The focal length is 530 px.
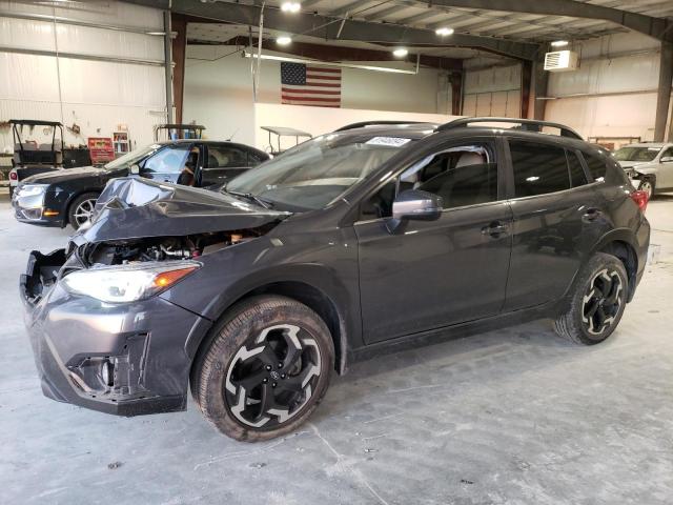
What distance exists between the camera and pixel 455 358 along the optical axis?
3465 millimetres

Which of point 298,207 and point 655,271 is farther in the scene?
point 655,271

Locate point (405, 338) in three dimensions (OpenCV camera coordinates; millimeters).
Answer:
(364, 454, 2789)

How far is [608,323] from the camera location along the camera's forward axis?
3729 millimetres

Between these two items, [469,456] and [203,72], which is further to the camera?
[203,72]

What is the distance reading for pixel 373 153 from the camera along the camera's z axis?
9.71 feet

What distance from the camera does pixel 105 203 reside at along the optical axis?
2789 mm

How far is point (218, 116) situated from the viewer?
19625mm

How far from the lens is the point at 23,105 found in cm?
1319

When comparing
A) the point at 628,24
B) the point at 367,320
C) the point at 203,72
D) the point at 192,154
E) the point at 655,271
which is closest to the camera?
the point at 367,320

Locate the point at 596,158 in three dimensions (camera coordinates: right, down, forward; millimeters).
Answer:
(1778, -643, 3602)

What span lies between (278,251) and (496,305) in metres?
1.45

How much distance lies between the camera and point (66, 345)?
212 centimetres

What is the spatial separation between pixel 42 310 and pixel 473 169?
2.29m

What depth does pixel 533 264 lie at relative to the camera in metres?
3.16

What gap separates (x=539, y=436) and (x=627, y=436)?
0.44 metres

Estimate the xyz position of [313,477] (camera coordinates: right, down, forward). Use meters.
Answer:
(-0.09, 0.94, 2.21)

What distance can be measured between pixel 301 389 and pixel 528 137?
206cm

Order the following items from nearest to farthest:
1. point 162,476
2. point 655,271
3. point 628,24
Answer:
point 162,476 < point 655,271 < point 628,24

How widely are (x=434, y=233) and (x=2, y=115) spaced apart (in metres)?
13.9

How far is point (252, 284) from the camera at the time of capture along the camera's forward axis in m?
2.26

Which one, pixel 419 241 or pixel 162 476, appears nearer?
pixel 162 476

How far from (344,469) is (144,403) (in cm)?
88
